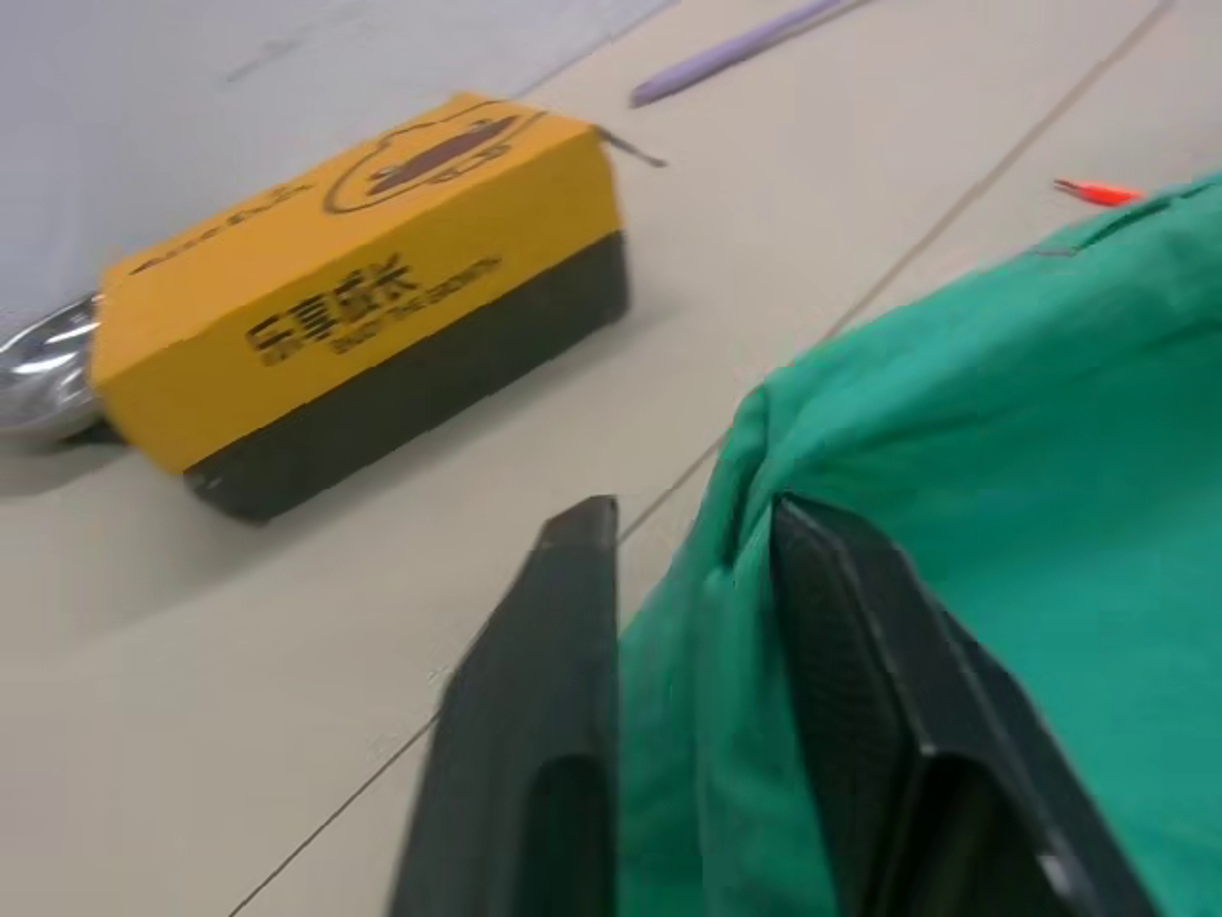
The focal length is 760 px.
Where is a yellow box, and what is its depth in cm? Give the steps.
Location: (346, 316)
Endpoints: (116, 428), (615, 184)
Apparent size = sqrt((615 - 116)**2 + (428 - 184)**2) = 555 px
Real size ~ 20.3 cm
Depth = focal length * real size / apparent size = 760 * 20.3 / 555 = 27.8 cm
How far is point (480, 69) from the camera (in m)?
0.596
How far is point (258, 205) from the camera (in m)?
0.346
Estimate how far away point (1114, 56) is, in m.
0.418
